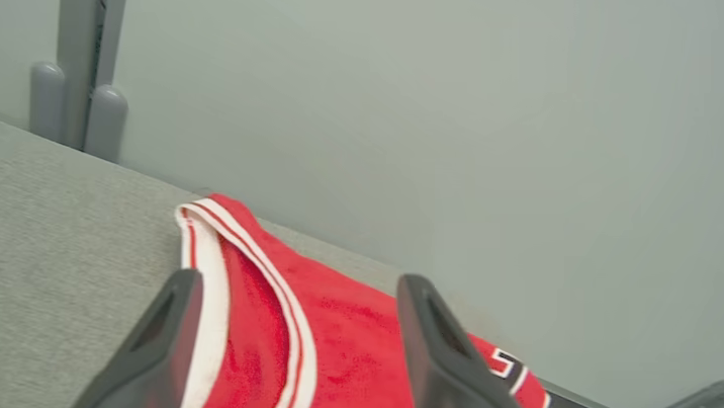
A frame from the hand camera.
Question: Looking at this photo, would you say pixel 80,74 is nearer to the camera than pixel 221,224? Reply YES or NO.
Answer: NO

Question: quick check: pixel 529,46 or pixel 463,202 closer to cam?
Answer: pixel 529,46

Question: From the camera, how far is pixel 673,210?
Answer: around 24.1 inches

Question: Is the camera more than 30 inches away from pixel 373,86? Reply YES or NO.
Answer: NO

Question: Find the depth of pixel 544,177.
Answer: around 23.6 inches

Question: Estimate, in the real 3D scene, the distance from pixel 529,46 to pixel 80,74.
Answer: around 18.6 inches

